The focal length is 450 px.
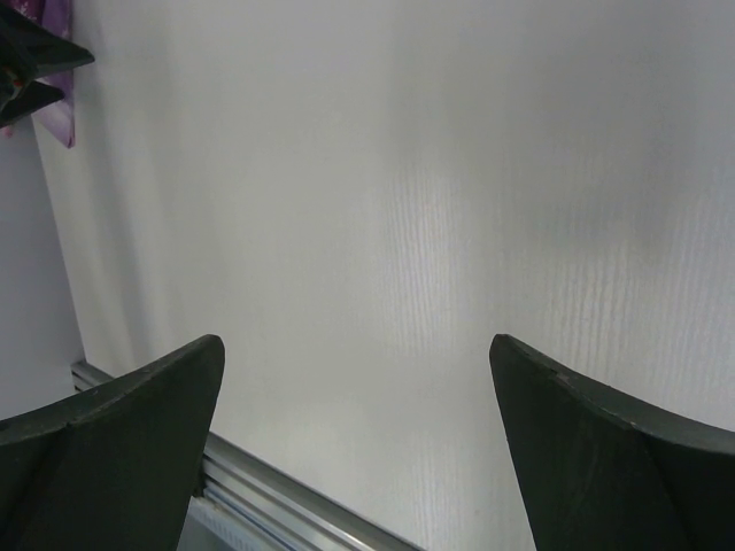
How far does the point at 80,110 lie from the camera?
542mm

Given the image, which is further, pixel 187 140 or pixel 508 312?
pixel 187 140

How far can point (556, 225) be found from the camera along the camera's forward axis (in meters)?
0.23

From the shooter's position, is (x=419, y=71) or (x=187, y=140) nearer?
(x=419, y=71)

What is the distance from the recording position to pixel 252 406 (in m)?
0.46

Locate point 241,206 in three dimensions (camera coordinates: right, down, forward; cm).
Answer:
(-10.9, -6.4, 39.0)

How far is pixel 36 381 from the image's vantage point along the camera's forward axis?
0.77m

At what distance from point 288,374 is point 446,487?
6.55 inches

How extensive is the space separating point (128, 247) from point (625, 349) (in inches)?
21.14

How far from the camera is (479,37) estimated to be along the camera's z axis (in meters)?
0.23

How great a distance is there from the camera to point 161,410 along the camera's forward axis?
0.10 meters

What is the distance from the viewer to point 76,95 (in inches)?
21.29

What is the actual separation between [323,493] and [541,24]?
0.40m

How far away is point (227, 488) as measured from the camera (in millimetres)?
533

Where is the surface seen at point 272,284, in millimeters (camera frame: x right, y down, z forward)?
(-82, 4, 390)

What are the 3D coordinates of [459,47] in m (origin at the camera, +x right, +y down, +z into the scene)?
(0.050, -0.126, 0.242)

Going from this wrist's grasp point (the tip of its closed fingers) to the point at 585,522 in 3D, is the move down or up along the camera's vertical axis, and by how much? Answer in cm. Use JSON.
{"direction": "down", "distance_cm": 2.8}

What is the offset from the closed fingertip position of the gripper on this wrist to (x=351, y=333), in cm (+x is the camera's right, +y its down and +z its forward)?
(-0.8, 2.1, 19.6)

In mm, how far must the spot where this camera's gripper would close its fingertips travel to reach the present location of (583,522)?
82

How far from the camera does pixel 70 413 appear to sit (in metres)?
0.08

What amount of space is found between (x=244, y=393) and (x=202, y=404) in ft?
1.17

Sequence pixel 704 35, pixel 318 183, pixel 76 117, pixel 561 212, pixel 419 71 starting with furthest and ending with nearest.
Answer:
pixel 76 117, pixel 318 183, pixel 419 71, pixel 561 212, pixel 704 35

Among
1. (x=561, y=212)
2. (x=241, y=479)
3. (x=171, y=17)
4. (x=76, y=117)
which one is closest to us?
(x=561, y=212)

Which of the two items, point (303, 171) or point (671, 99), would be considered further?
point (303, 171)

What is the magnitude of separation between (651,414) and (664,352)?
163 millimetres

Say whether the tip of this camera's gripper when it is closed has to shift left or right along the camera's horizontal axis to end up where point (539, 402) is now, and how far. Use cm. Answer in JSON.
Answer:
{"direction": "right", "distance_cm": 4.6}

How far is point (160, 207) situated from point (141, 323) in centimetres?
18.2
